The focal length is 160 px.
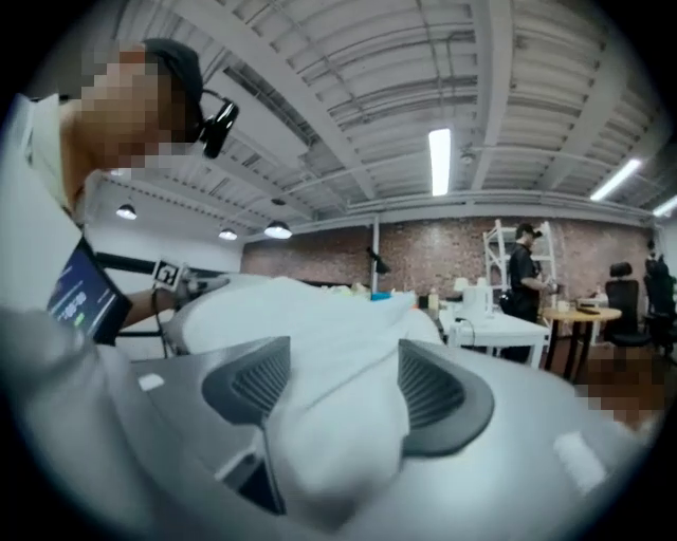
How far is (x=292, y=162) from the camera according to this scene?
204.0 cm

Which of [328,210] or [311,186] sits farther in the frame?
[328,210]

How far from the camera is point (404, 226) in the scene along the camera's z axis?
3150 millimetres

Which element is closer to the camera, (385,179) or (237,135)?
(237,135)

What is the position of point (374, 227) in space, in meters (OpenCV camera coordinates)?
(0.696, -0.794, 3.306)

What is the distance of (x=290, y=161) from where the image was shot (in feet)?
6.639

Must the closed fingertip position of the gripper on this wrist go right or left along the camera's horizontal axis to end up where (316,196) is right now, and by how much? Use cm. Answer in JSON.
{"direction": "left", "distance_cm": 59.5}

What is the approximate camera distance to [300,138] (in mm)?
1677

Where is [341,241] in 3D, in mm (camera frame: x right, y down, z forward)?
(-28, -570, 3823)

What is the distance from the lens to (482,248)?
7.758 ft

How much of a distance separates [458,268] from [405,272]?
3.286ft

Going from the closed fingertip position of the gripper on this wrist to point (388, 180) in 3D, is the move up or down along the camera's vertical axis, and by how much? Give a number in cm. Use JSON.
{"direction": "up", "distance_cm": 167.3}

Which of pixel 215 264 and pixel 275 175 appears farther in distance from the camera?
pixel 215 264

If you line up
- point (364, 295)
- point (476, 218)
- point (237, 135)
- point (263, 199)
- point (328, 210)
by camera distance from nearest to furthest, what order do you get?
point (364, 295) < point (237, 135) < point (476, 218) < point (263, 199) < point (328, 210)

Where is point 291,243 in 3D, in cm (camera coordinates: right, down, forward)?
(-152.8, -64.3, 463.6)

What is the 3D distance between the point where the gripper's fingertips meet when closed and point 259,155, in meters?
3.247

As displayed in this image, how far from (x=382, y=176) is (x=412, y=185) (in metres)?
0.630

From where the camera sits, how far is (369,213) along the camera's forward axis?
3.415m

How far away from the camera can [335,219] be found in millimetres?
3806

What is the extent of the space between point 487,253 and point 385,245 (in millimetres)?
1968

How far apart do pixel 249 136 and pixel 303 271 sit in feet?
10.679

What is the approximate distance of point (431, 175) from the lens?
243.3 centimetres

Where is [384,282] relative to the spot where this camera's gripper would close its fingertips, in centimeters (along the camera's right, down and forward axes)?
(87.2, 31.2, 308.8)

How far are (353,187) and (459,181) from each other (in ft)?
6.805

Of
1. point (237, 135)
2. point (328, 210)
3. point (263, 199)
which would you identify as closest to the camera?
point (237, 135)

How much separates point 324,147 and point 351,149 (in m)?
0.425

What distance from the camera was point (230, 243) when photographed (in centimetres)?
524.3
